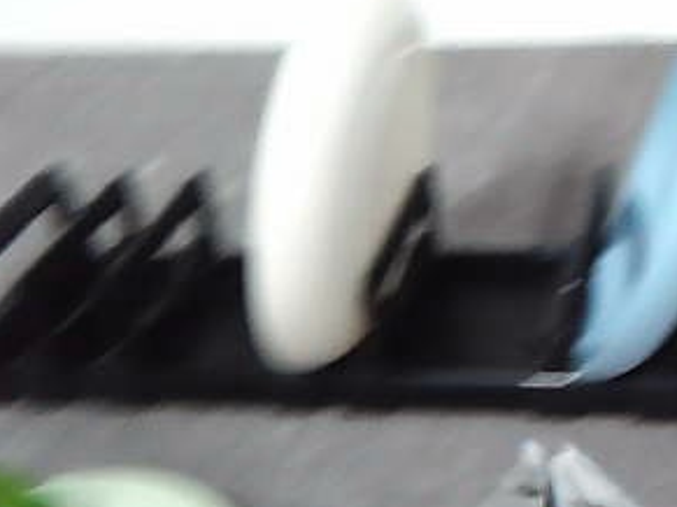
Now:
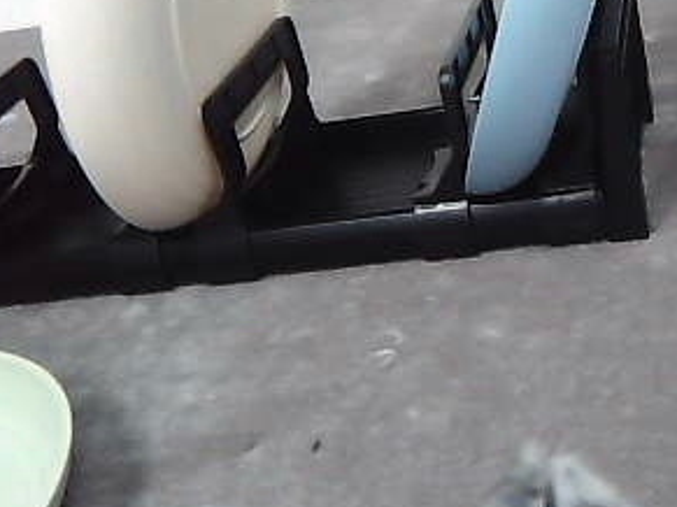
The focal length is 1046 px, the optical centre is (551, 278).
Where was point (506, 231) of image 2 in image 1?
[603, 400]
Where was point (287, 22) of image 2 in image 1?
[432, 170]
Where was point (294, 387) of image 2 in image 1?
out of view
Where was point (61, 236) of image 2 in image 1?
[221, 343]
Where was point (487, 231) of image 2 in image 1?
[588, 397]
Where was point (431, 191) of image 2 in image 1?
[544, 358]
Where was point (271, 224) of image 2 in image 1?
[401, 365]
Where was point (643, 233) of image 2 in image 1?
out of view
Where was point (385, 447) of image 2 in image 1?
out of view
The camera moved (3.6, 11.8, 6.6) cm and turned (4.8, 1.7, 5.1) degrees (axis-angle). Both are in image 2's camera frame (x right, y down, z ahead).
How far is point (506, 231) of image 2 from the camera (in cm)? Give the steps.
In image 1: (603, 400)
Lens distortion: small
Corrected for the turn = (603, 400) rotated by (-4.8, -1.7, -5.1) degrees = (587, 486)
Parallax in y = 486 - 231 = 255 px
Pixels from centre = 486 - 278 = 208 px
Depth = (focal length * move down - pixels from centre * move ahead) / parallax = (1046 * 11.8 - 208 * 6.6) / 255 = (12342.8 - 1372.8) / 255 = 10970 / 255 = 43.0 cm
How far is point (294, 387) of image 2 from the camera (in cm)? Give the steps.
In image 1: out of view, so can't triangulate
Depth by eye ~ 37.4 cm
